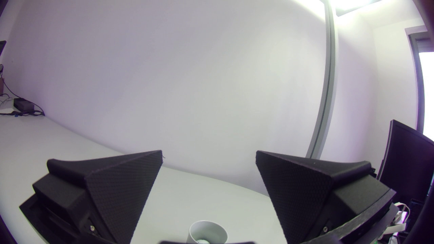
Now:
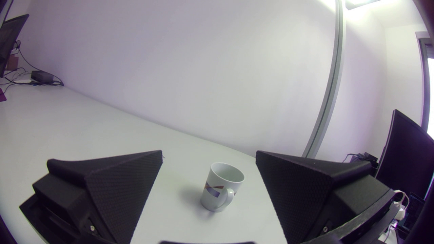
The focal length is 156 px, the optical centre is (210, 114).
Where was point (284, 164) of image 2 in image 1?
on the gripper
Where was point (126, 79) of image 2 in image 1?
[104, 111]
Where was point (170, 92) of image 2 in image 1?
[149, 123]
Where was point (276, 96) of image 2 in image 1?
[265, 117]
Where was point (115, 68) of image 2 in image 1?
[92, 99]
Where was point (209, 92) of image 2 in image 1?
[191, 120]
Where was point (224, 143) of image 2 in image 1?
[213, 172]
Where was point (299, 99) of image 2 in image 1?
[291, 117]
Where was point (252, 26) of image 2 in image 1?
[235, 42]
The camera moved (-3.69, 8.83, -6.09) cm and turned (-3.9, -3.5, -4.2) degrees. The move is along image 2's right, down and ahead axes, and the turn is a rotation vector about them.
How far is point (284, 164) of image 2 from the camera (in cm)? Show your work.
Match in image 1: it moves with the camera, so can't triangulate
Estimated depth ≈ 7.3 cm
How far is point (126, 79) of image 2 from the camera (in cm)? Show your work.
Match in image 1: (104, 111)
Lens distortion: too large to triangulate
Estimated depth ≈ 74.3 cm
